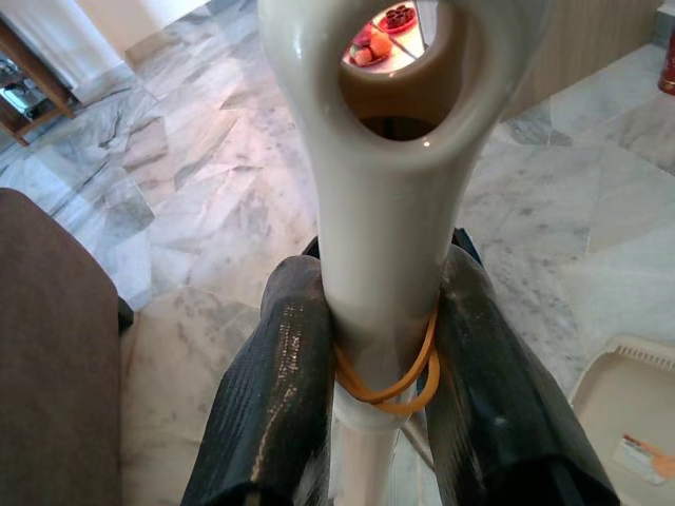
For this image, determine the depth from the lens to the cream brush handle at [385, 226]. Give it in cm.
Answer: 6.2 cm
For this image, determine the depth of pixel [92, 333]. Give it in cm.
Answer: 90.2 cm
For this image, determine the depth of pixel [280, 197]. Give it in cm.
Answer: 126.3 cm
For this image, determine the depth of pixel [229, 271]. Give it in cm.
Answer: 115.3 cm
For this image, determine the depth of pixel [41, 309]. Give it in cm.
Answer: 81.3 cm
